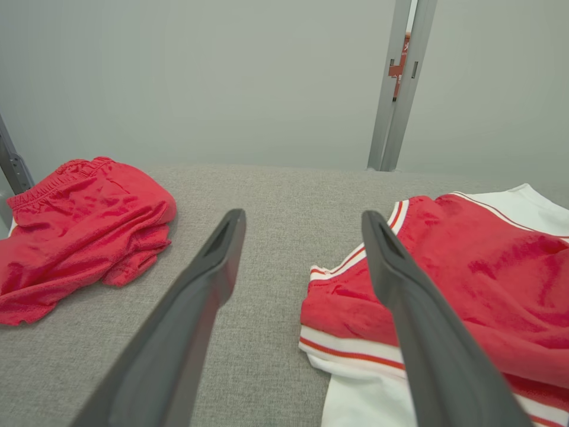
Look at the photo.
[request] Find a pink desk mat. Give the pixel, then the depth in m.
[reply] Not in the image
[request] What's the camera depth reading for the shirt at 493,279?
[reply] Approx. 0.234 meters
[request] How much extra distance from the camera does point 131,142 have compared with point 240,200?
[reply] Approx. 0.391 meters
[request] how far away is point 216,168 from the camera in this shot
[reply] Approx. 0.438 meters
